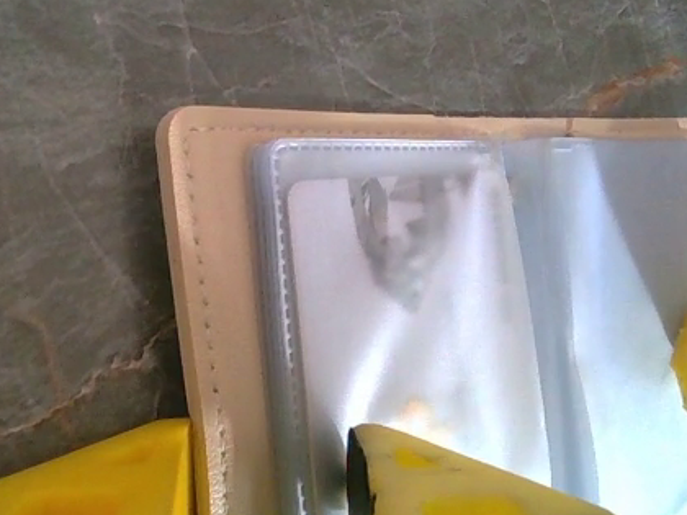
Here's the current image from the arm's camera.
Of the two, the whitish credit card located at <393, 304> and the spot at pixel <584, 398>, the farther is the spot at pixel <584, 398>.
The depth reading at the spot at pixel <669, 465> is 17 centimeters.
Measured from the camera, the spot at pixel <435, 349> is 11 centimeters away.
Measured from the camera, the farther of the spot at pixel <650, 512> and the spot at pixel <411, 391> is the spot at pixel <650, 512>.
